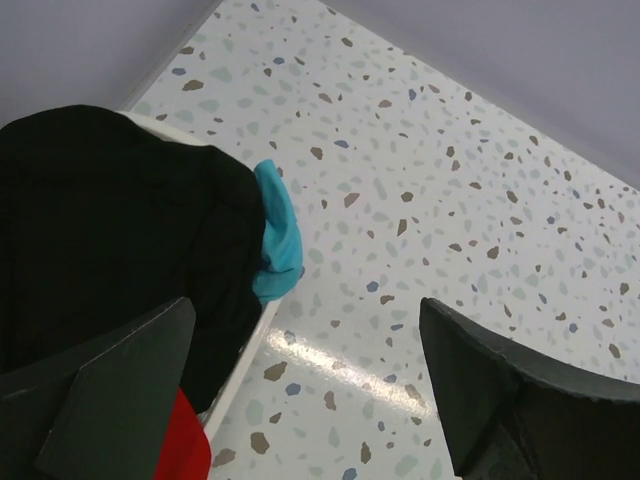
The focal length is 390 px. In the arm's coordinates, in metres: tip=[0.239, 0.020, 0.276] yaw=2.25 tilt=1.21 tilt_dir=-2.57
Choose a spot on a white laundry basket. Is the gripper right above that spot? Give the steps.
White laundry basket: pixel (240, 370)
Spot straight below the gripper: (252, 350)
Gap right in the image ≈ -0.008 m
Gap up in the image ≈ -0.016 m
Image right, in the arm's axes = (cos(yaw), sin(yaw)) = (cos(2.25), sin(2.25)) = (-0.628, 0.778)
Image up, in the arm's axes = (-sin(yaw), cos(yaw)) = (-0.778, -0.628)
Move = gap right × image right + gap up × image up = -0.008 × (-0.628, 0.778) + (-0.016) × (-0.778, -0.628) = (0.017, 0.004) m
Target = tip + move = (0.239, 0.020) + (0.017, 0.004) = (0.256, 0.024) m
Distance to move = √(0.017² + 0.004²) = 0.017 m
Lined up (within 0.02 m)? 0.017 < 0.02, so yes
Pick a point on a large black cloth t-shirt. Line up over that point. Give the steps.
Large black cloth t-shirt: pixel (100, 220)
Spot straight below the gripper: (252, 350)
Gap right in the image ≈ -0.122 m
Gap up in the image ≈ 0.089 m
Image right, in the arm's axes = (cos(yaw), sin(yaw)) = (cos(2.25), sin(2.25)) = (-0.628, 0.778)
Image up, in the arm's axes = (-sin(yaw), cos(yaw)) = (-0.778, -0.628)
Move = gap right × image right + gap up × image up = -0.122 × (-0.628, 0.778) + 0.089 × (-0.778, -0.628) = (0.007, -0.151) m
Target = tip + move = (0.239, 0.020) + (0.007, -0.151) = (0.246, -0.131) m
Distance to move = √(0.007² + (-0.151)²) = 0.151 m
Lined up before the move (within 0.02 m)? 0.151 ≥ 0.02, so no
